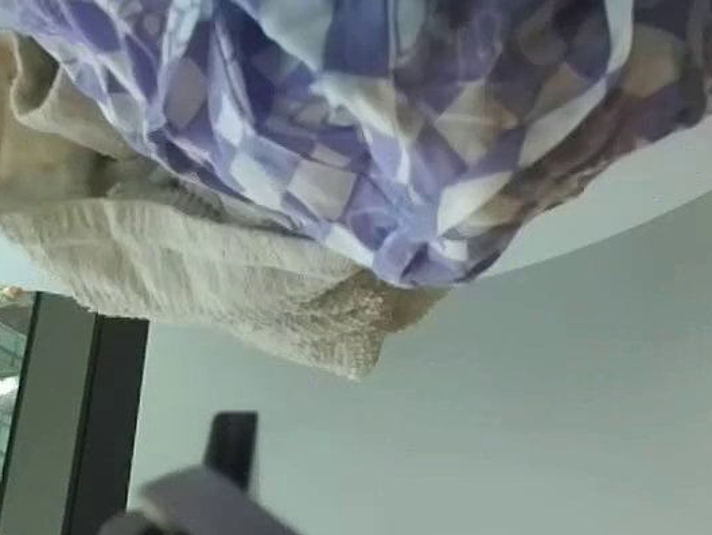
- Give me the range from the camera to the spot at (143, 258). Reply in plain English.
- That's 39.3 cm.
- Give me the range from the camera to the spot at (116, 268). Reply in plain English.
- That's 39.8 cm.
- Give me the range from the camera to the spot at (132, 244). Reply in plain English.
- That's 39.0 cm.
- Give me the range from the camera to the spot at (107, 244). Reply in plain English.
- That's 39.3 cm.
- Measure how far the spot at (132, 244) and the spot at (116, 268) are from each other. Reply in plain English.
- 1.5 cm
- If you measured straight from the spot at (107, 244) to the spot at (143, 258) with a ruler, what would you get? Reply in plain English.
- Best guess: 1.6 cm.
